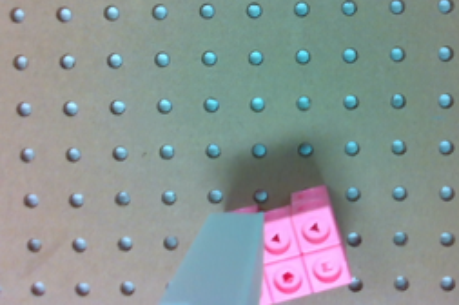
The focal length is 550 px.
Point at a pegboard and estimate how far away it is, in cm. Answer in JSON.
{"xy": [222, 37], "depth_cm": 29.7}
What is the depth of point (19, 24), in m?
0.299
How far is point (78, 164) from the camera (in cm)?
30.5
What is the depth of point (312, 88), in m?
0.299
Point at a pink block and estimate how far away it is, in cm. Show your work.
Pixel: (287, 278)
Opposite edges: (269, 285), (306, 274)
Span in pixels = √((306 - 269)² + (285 - 274)²) = 39 px
True span ≈ 1.8 cm
Depth = focal length · true span / span in pixels = 550 · 1.8 / 39 = 25.4 cm
